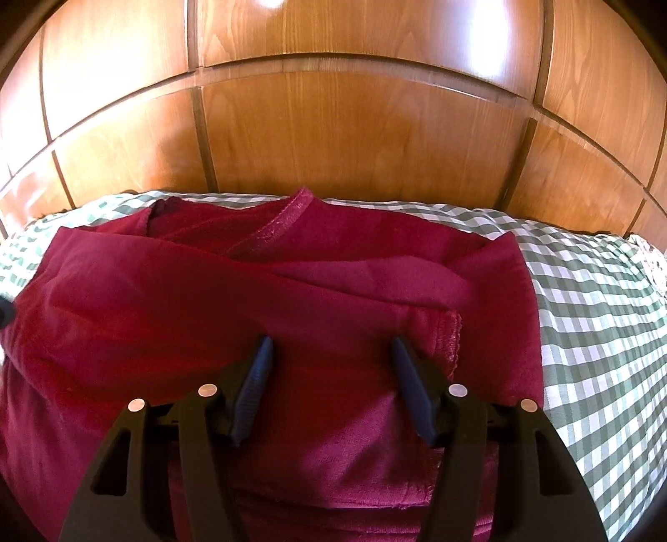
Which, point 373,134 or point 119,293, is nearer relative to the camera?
point 119,293

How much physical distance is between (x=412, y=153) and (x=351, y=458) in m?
0.282

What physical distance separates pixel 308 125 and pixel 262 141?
0.181 ft

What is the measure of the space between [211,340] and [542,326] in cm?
20.5

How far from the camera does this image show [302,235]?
6.30 inches

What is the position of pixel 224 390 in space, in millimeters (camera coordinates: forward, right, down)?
(72, -35, 35)

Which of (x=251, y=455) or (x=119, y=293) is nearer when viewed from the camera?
(x=251, y=455)

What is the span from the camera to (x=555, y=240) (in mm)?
218

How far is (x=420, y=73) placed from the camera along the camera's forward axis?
0.614ft

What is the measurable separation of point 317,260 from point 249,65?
0.749ft

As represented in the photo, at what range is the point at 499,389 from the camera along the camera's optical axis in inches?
3.50

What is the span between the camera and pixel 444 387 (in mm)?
74

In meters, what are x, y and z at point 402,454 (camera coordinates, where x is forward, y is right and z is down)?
(0.081, 0.026, 0.067)

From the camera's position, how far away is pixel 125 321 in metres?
0.100

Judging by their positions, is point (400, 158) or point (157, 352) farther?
point (400, 158)

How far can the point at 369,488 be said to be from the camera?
7.0 cm

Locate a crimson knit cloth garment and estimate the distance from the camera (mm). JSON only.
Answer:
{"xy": [175, 300], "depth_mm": 111}

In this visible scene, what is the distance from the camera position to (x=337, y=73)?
19.6 cm
